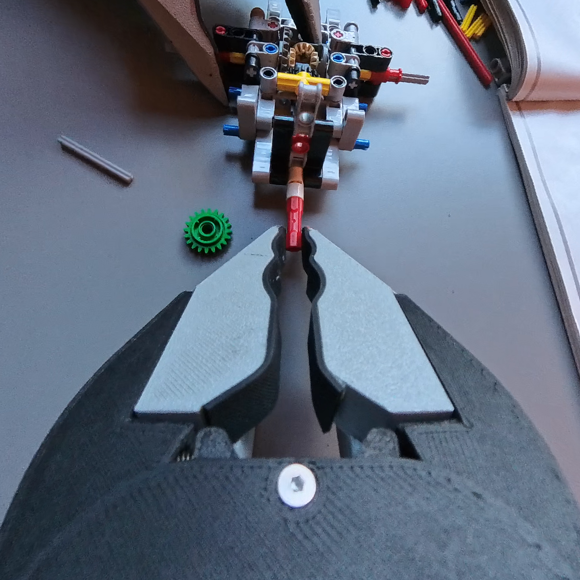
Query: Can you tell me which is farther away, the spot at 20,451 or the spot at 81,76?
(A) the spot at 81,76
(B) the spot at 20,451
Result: (A) the spot at 81,76
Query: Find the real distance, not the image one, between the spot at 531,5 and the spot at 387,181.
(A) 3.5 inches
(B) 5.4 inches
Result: (B) 5.4 inches
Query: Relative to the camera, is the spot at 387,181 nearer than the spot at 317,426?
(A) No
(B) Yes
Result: (A) No
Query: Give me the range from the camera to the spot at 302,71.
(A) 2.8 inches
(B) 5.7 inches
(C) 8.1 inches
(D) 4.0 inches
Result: (B) 5.7 inches
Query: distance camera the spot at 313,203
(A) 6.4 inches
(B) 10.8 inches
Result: (A) 6.4 inches
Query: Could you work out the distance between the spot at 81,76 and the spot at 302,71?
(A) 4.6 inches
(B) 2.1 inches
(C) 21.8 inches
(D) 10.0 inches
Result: (A) 4.6 inches
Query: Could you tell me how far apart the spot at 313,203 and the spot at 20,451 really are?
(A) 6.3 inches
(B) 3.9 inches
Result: (A) 6.3 inches
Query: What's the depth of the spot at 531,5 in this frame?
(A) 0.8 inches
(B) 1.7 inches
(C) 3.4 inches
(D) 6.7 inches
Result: (D) 6.7 inches
